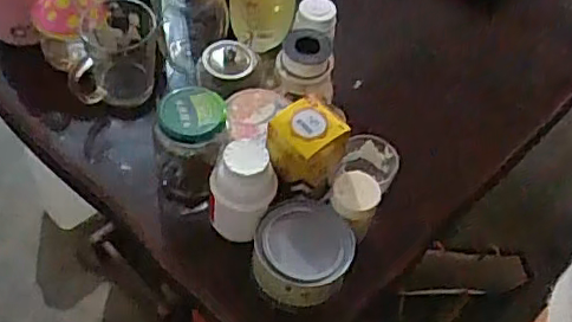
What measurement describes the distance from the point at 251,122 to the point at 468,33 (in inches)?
15.47

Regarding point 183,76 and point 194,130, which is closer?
point 194,130

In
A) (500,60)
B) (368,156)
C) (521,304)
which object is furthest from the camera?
(521,304)

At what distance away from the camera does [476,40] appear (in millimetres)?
977

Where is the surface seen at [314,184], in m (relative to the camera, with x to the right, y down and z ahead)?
(0.030, 0.024, 0.704)

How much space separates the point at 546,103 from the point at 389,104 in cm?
30.7

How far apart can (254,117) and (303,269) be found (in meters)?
0.194

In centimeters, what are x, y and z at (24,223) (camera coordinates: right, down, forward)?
(-61.8, 14.6, 152.2)

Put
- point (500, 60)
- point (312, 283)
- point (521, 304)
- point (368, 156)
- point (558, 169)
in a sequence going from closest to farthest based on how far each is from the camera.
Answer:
point (312, 283), point (368, 156), point (500, 60), point (521, 304), point (558, 169)

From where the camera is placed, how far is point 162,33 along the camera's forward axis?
2.607ft

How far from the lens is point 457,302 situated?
48.13 inches

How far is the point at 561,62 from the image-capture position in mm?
1083

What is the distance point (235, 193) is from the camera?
0.662 m

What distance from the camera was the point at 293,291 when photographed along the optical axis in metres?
0.652

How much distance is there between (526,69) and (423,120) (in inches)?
6.94

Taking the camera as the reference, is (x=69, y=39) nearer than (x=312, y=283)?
No

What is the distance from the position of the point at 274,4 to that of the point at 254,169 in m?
0.263

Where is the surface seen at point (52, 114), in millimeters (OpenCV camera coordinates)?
(-333, -67, 928)

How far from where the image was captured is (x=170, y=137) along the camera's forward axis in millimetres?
653

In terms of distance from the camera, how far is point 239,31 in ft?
2.713

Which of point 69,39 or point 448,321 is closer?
point 69,39

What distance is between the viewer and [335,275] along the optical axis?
646 millimetres

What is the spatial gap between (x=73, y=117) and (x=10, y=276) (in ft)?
2.357
